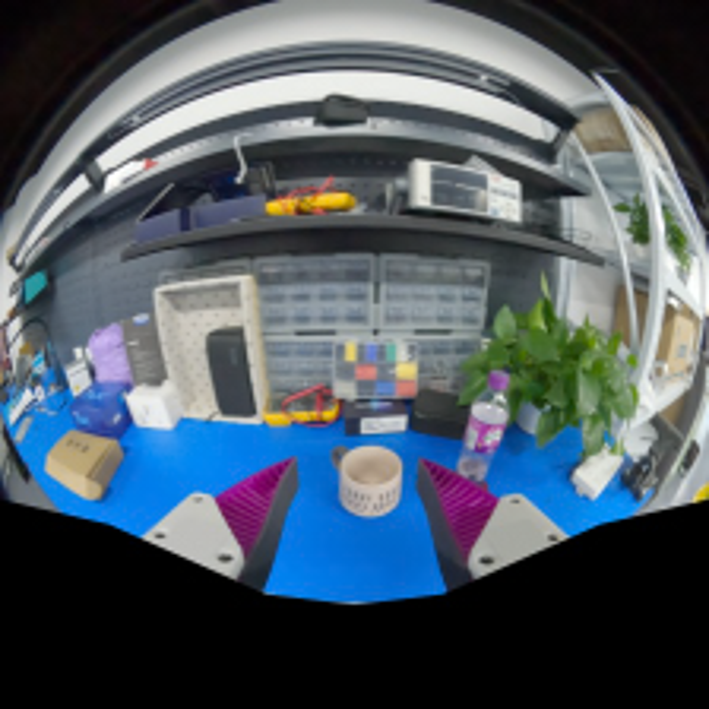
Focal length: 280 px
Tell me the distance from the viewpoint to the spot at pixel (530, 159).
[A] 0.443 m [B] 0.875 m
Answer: A
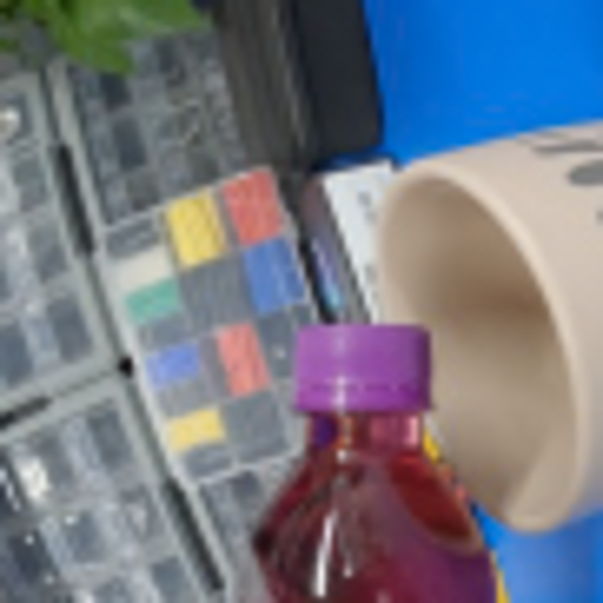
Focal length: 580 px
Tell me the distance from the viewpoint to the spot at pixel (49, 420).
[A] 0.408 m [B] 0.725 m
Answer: A
